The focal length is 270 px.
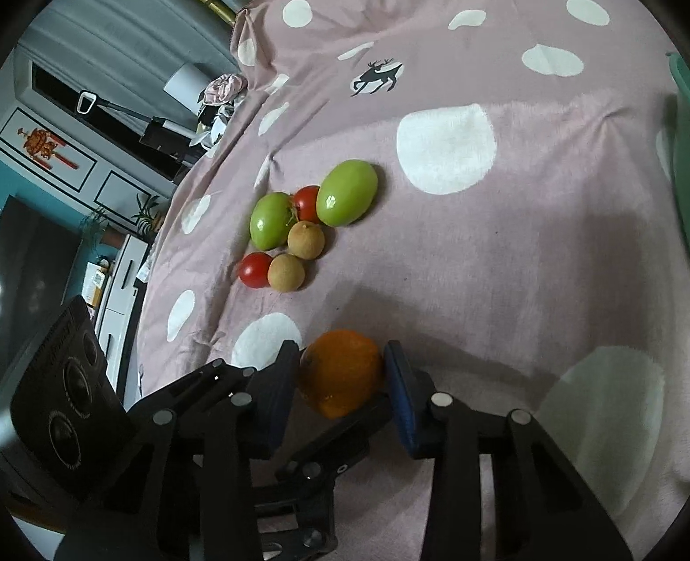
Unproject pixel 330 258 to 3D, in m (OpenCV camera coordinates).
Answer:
(-0.010, -0.015, 0.186)

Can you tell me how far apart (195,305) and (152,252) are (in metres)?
0.836

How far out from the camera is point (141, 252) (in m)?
1.659

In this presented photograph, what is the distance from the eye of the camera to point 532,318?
0.327ft

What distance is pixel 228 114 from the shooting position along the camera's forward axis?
1.809 ft

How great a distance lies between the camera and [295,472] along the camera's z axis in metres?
0.081

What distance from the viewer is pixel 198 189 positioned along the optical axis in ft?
1.285

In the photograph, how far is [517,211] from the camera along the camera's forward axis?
12.1 cm

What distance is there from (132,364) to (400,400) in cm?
220.2

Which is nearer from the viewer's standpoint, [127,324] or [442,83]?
[442,83]

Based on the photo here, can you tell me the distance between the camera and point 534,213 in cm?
11.5

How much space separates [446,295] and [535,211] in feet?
0.225

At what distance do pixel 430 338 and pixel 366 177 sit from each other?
0.106 metres

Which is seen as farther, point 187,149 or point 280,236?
point 187,149

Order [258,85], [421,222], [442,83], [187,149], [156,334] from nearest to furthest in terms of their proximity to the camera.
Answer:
[421,222] → [442,83] → [156,334] → [258,85] → [187,149]

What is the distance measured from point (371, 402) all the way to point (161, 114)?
180.0 centimetres

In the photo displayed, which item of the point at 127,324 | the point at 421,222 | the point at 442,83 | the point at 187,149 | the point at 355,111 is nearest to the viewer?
the point at 421,222

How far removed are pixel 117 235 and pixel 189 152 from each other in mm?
1174

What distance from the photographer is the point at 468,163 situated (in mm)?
144

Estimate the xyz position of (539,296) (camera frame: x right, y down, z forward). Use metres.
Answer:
(0.089, 0.007, 0.101)

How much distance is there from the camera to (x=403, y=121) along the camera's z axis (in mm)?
157

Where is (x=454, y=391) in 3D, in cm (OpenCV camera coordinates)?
(5.0, 5.1, 10.9)
